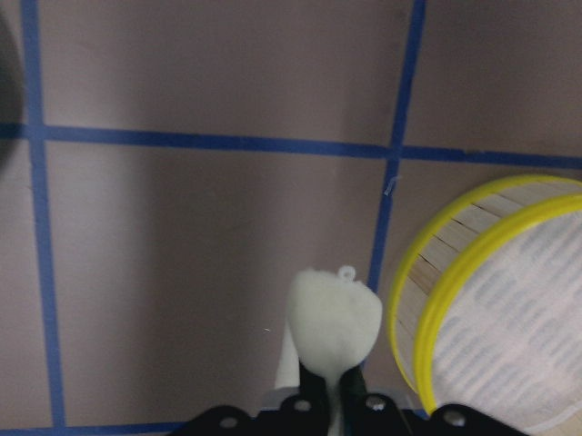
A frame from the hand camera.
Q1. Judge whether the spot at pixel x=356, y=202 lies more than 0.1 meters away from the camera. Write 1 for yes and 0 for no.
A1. 1

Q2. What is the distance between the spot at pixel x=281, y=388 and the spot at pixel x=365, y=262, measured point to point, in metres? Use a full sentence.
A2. The estimated distance from the spot at pixel x=365, y=262 to the spot at pixel x=281, y=388 is 0.212 meters.

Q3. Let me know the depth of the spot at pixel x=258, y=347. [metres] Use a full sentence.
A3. Measured from the camera, the spot at pixel x=258, y=347 is 0.337 meters away.

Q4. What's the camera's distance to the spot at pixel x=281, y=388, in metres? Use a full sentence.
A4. Relative to the camera, the spot at pixel x=281, y=388 sits at a depth of 0.125 meters.

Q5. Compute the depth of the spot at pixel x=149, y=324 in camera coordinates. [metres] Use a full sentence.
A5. The z-distance from the camera to the spot at pixel x=149, y=324 is 0.317 meters.

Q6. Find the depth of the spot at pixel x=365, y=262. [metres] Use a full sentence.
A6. Looking through the camera, the spot at pixel x=365, y=262 is about 0.329 meters away.

